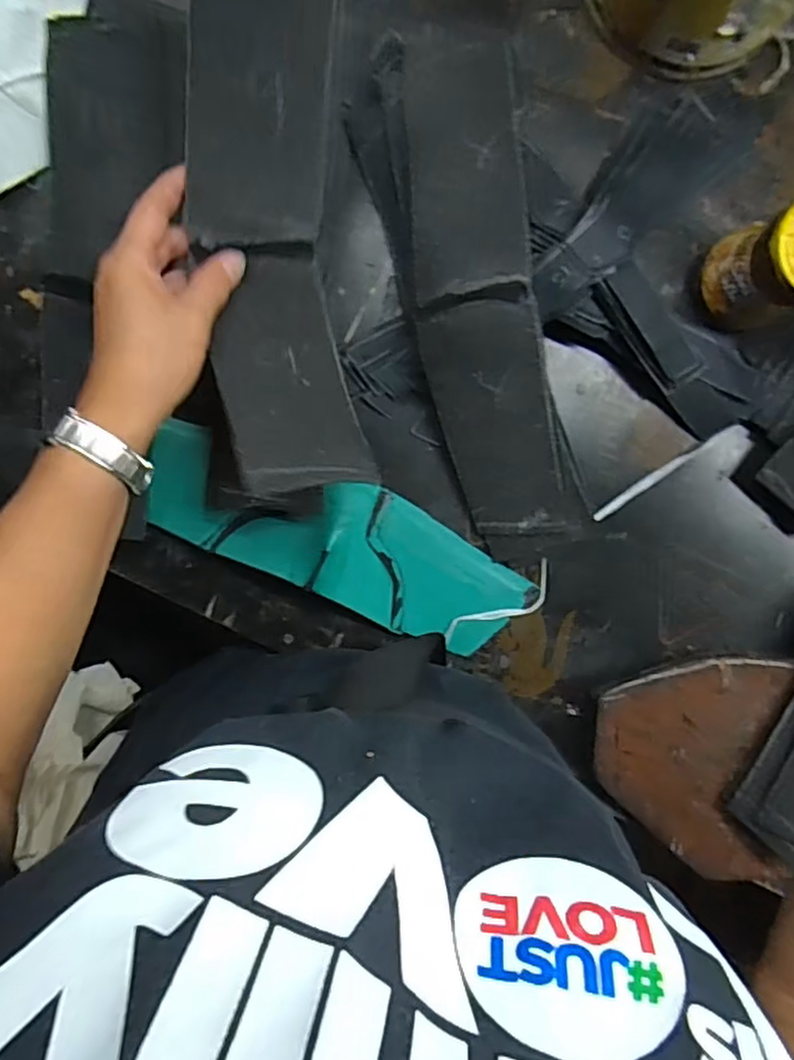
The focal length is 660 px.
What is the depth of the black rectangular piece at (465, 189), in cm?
41.7
